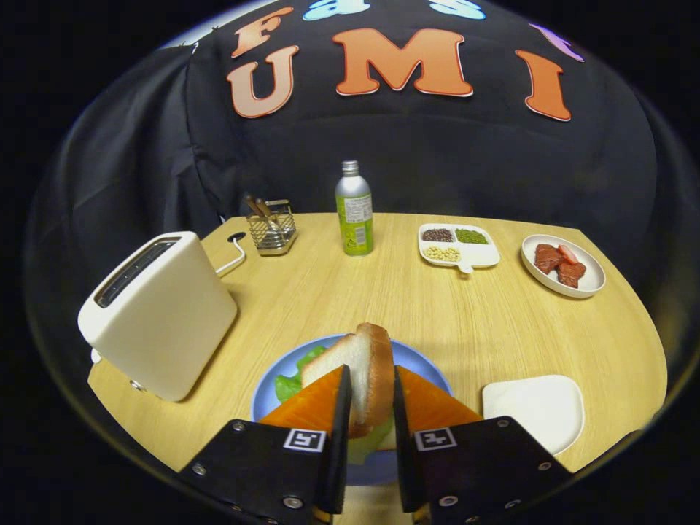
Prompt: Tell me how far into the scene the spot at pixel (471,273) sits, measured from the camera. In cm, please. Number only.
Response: 38.1

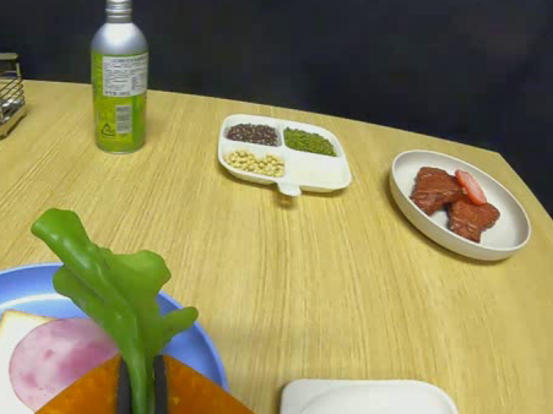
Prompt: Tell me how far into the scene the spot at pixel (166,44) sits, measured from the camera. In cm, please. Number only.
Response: 64.4

